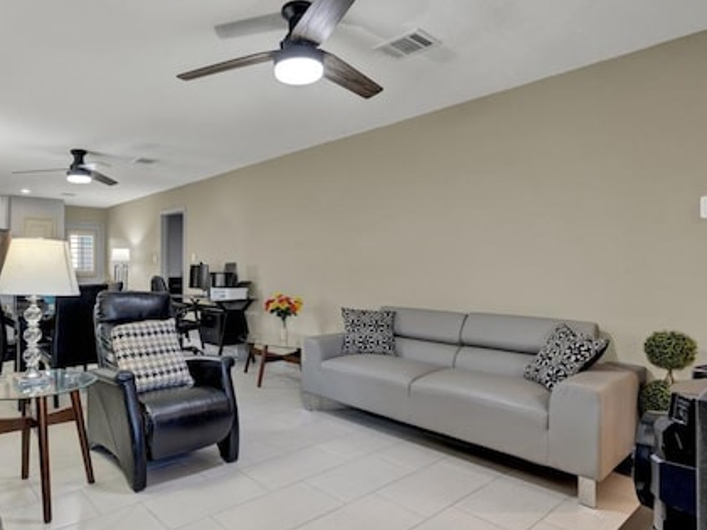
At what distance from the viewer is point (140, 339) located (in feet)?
9.54

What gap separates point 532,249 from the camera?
377cm

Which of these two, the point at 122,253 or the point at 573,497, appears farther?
the point at 122,253

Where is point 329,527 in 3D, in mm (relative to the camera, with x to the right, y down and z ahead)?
(-128, 1244, 2268)

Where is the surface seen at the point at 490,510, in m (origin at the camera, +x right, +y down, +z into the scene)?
(0.67, 1.24, 2.55)

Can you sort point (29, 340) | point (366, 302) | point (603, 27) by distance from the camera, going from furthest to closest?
point (366, 302)
point (603, 27)
point (29, 340)

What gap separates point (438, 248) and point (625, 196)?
55.4 inches

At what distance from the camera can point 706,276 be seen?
3107 mm

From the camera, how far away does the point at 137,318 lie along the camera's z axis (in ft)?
10.1

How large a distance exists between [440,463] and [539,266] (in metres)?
1.61

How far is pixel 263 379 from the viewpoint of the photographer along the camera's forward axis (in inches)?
198

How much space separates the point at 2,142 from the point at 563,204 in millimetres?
5251

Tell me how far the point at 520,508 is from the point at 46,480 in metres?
2.38

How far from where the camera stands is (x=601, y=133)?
3.46 m

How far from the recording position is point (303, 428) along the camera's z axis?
11.8 ft

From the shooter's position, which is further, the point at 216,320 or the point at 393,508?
the point at 216,320

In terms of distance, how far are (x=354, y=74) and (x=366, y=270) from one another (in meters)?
2.46

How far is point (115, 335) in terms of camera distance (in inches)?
112

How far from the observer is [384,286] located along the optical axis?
4.71m

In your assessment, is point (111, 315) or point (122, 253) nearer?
point (111, 315)

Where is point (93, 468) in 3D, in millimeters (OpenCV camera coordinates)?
(-1585, 1244, 2692)

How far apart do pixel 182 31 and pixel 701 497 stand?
2.85 m

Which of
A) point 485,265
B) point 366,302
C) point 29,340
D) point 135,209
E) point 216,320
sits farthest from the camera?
point 135,209
